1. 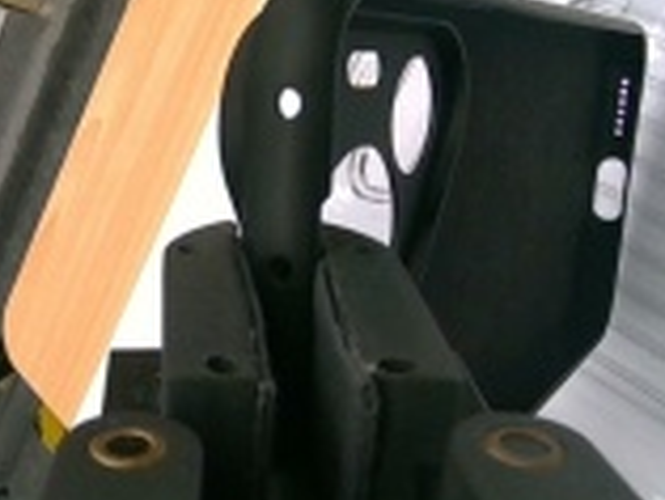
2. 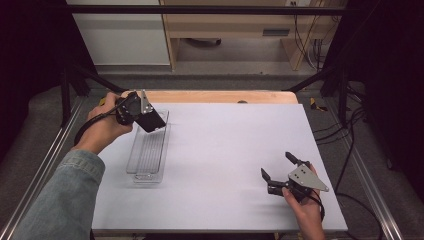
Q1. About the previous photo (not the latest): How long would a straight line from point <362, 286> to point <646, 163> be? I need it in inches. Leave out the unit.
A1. 7.1

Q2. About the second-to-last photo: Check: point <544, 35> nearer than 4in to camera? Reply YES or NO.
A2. NO.

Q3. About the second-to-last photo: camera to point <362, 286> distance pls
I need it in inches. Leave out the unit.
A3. 3.8

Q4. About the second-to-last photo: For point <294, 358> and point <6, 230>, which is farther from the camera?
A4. point <6, 230>

